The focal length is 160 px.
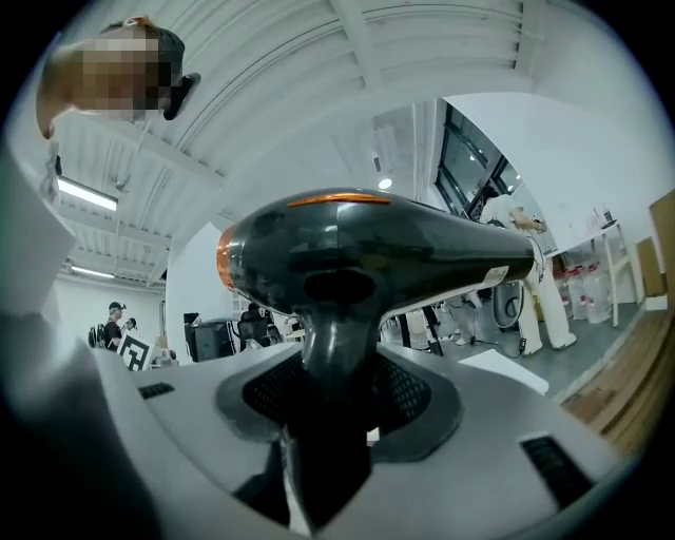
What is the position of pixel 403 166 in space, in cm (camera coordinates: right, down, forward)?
(249.5, -365.2, 515.4)

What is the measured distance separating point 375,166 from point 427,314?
14.645 feet

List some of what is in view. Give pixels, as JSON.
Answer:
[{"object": "hair dryer", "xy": [369, 253]}]

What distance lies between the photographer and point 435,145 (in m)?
3.520

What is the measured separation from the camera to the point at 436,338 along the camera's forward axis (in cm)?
164.8

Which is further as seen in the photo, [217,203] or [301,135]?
[217,203]

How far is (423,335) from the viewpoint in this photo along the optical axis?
2663 millimetres

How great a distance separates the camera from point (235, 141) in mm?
1174

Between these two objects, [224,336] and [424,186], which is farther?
[424,186]

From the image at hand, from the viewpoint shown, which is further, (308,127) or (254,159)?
(254,159)

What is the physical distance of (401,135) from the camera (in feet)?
12.962

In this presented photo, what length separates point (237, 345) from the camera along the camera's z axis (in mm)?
2033

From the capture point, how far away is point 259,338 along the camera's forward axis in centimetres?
212.5

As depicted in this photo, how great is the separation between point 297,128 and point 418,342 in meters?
3.418

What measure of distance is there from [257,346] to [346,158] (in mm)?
5914

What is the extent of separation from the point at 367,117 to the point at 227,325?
3.148 meters

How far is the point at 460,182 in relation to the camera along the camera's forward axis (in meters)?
3.734

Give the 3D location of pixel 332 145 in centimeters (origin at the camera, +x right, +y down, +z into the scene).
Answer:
(-15.4, -379.0, 437.9)
